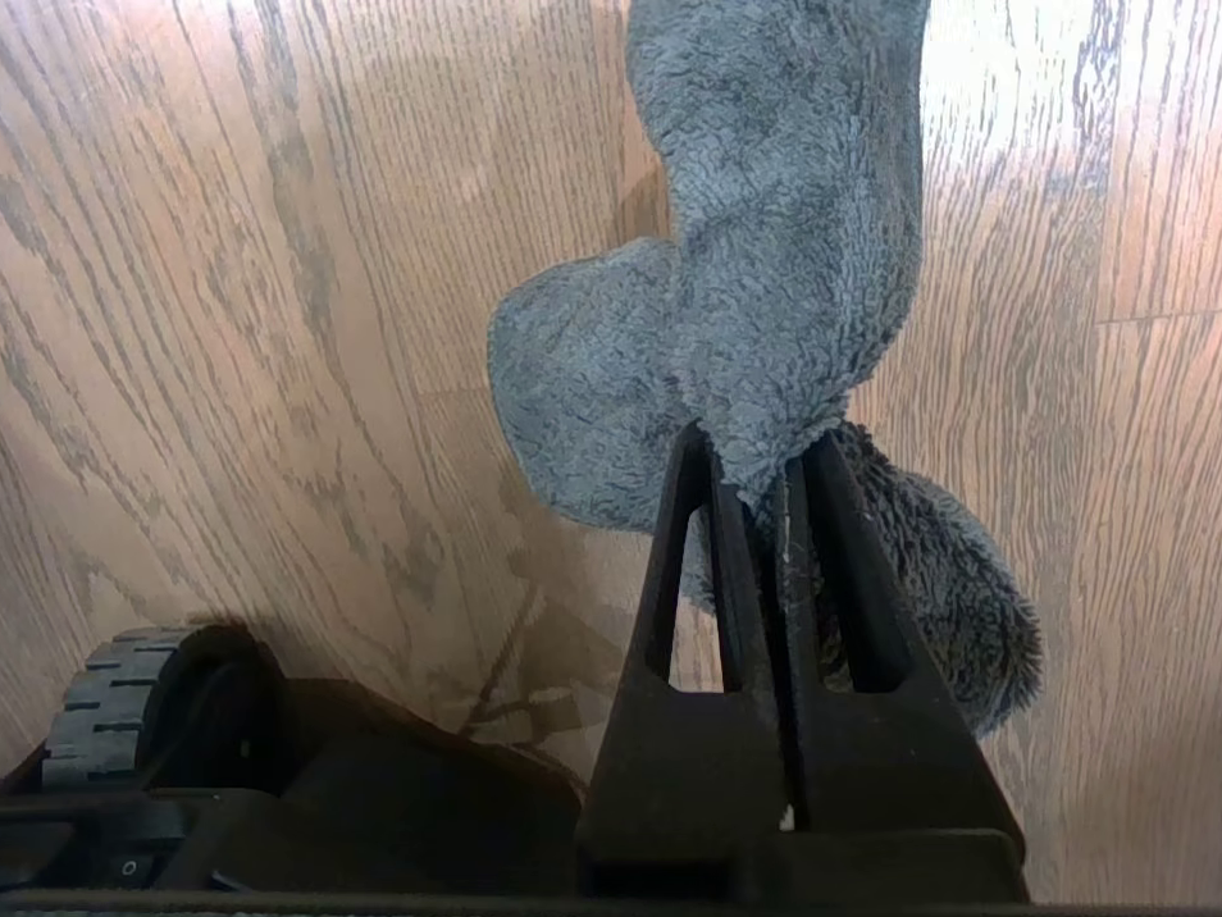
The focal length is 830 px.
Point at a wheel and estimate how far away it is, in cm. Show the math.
Position in the image: (167, 719)
Opposite edges: (62, 710), (279, 704)
Size in pixels = sqrt((279 - 62)^2 + (710 - 704)^2) = 217 px
Actual size: about 12.6 cm
Distance = focal length * actual size / size in pixels = 830 * 12.6 / 217 = 48.2 cm
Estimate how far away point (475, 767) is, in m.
0.52
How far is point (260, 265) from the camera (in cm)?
44.5
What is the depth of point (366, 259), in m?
0.44
